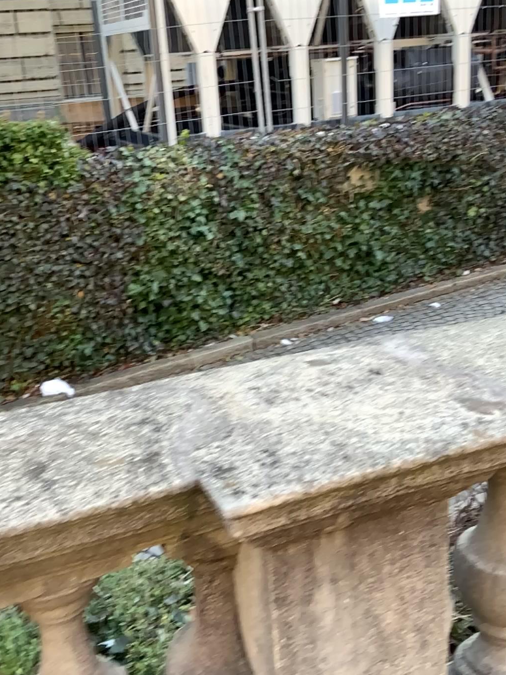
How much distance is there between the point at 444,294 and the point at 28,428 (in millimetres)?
985

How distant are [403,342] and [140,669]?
1252mm

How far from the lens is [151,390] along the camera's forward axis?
1.32 meters

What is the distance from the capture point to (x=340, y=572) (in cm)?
127

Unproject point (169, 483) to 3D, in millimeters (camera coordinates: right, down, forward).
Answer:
(-110, 193, 1061)

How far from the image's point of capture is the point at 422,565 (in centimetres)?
135

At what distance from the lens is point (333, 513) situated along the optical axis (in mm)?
1184

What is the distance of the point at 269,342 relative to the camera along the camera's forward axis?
1.56m

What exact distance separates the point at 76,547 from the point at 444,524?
2.11ft

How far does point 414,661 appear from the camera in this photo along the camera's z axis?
55.1 inches

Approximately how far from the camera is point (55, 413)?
4.07 ft

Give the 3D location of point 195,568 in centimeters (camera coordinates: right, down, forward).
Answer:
(-9, 37, 128)

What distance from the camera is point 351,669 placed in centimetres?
134

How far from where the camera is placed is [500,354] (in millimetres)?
1445

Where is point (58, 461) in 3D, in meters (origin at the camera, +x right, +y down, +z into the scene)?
(-0.27, 0.17, 1.09)
